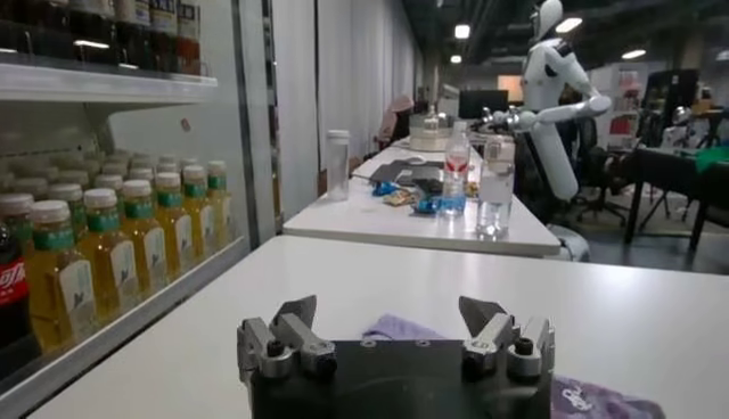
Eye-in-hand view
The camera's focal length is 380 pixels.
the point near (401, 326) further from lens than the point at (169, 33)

no

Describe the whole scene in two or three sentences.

A black and silver gripper is held over a white table with a purple cloth on it, next to shelves stocked with bottled drinks. Beyond it, another white table holds clear bottles and assorted small items, with a white humanoid robot nearby. The background looks like an office or lab with chairs, desks and ceiling lights.

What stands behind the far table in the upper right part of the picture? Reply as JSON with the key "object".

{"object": "white humanoid robot"}

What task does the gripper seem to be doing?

It seems to be handling or wiping with a cloth on the table.

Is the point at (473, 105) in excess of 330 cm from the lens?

yes

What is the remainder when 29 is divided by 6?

The remainder is 5.

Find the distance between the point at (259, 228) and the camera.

Seen from the camera, the point at (259, 228) lies at a depth of 231.9 cm.

